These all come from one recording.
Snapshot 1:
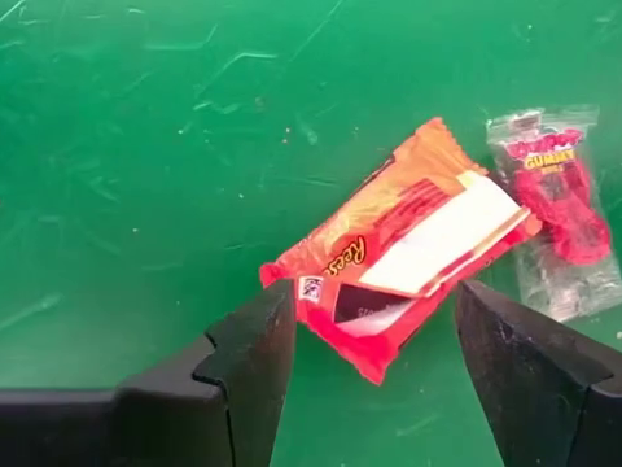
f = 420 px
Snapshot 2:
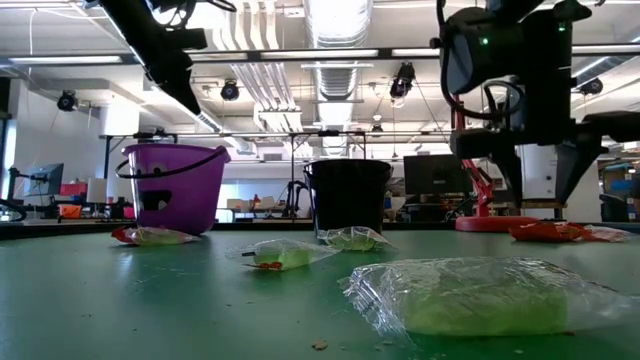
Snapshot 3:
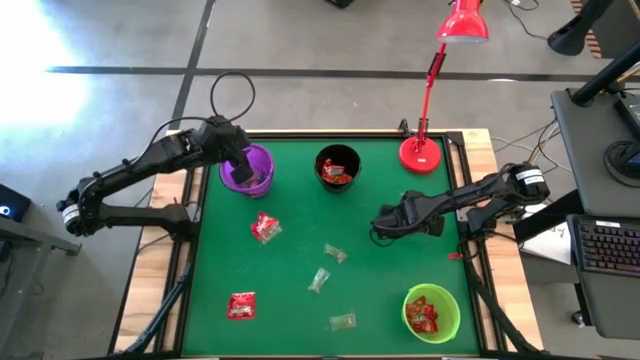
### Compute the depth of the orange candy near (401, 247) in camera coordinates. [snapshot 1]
0.132 m.

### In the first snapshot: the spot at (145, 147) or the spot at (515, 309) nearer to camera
The spot at (515, 309) is the nearer one.

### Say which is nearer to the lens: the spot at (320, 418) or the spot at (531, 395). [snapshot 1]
Going with the spot at (531, 395).

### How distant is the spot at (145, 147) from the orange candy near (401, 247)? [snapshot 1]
I'd say 0.095 m.

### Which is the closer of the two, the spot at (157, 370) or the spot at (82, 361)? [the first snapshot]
The spot at (157, 370), it seems.

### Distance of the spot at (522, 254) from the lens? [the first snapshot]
0.144 m from the camera.

